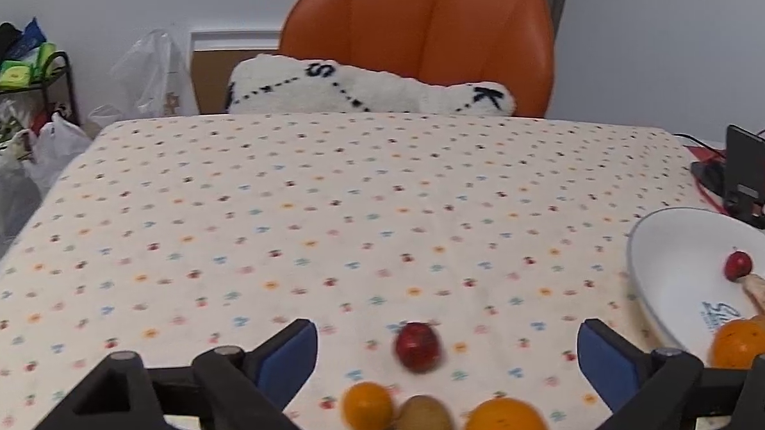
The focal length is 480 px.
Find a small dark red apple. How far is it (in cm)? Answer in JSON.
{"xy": [416, 347], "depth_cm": 23.5}
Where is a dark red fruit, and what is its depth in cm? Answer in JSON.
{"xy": [737, 266], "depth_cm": 33.3}
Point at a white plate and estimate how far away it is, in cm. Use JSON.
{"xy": [680, 248], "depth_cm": 34.3}
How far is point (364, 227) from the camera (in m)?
0.335
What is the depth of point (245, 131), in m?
0.427
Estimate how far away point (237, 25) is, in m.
1.437
